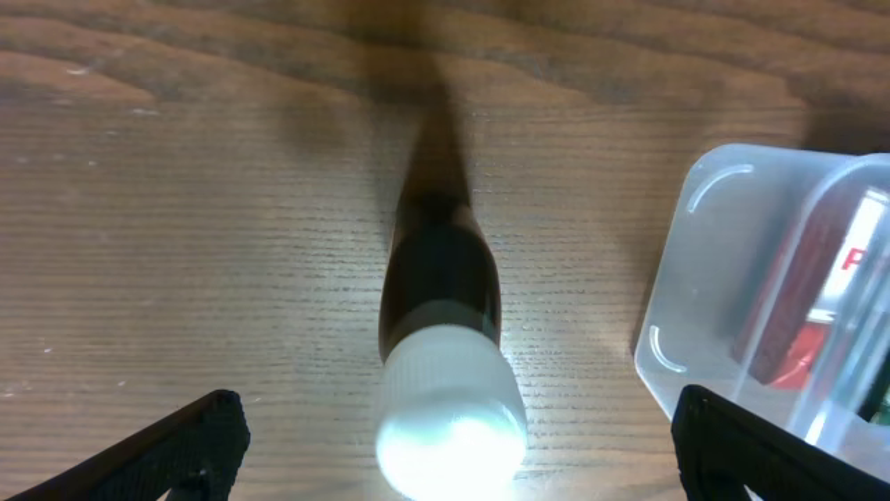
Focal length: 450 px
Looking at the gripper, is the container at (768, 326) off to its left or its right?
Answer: right
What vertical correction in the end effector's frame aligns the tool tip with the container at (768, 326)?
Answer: 3.8 cm down
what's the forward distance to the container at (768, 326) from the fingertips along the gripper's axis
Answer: 8.4 cm
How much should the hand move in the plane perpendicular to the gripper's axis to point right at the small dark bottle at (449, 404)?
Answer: 0.1 cm right, 1.3 cm up
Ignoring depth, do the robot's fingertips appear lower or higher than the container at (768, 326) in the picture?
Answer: lower
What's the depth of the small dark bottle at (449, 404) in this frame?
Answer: 8.0 cm
